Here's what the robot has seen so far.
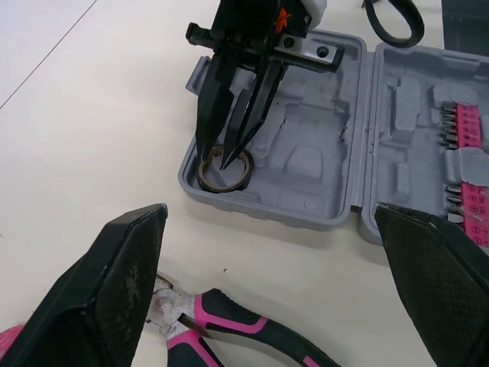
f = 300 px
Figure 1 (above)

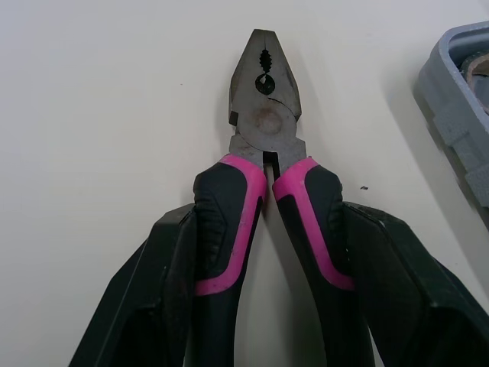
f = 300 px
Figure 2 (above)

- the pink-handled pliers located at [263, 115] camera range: 10 centimetres
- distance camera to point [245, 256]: 9 centimetres
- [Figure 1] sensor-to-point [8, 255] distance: 19 centimetres
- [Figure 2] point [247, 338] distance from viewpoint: 9 centimetres
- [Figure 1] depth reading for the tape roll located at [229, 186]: 21 centimetres
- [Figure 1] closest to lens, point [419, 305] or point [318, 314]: Point [419, 305]
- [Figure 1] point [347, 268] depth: 19 centimetres
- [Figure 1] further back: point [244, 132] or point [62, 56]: Point [62, 56]
